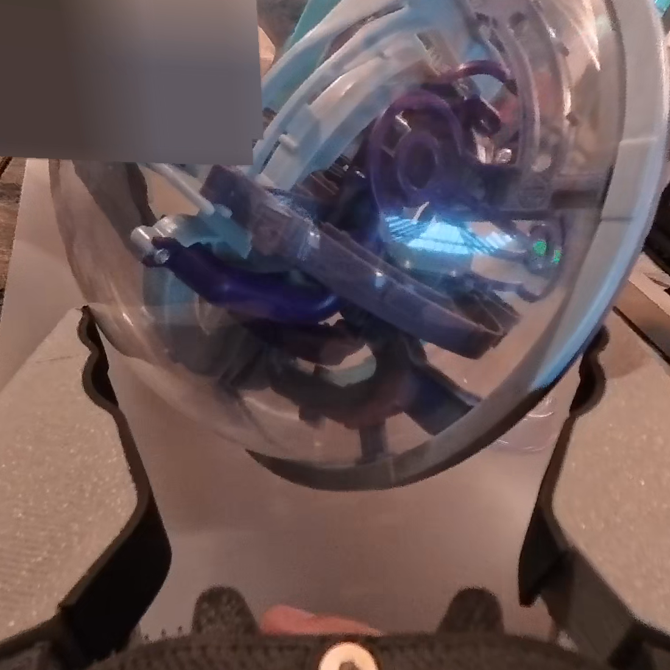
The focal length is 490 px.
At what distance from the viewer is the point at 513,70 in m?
0.092

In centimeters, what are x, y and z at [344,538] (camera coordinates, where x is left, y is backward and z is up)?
(-0.5, -23.7, -9.8)

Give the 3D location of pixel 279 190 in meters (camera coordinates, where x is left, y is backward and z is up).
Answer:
(0.010, -0.091, 0.027)

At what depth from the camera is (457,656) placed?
5.1 cm

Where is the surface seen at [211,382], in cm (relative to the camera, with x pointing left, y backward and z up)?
(2.7, -10.7, -1.0)

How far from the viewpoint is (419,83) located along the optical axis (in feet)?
0.302

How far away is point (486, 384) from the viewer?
0.308ft

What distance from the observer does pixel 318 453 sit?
106mm

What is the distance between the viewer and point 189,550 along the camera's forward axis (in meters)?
0.209

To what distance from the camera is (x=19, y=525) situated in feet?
0.228

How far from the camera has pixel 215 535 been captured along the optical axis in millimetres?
217

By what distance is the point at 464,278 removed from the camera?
9.2 centimetres
